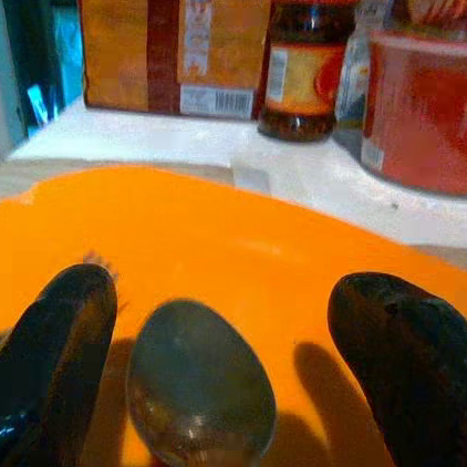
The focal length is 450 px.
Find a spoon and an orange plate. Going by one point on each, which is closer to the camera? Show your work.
Spoon: pixel (200, 393), depth ≈ 12.3 cm
Orange plate: pixel (249, 236), depth ≈ 21.4 cm
Compare the depths: 12.3 < 21.4
Closer: spoon
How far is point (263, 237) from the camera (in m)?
0.21
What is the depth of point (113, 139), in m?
0.37
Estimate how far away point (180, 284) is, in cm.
18.4
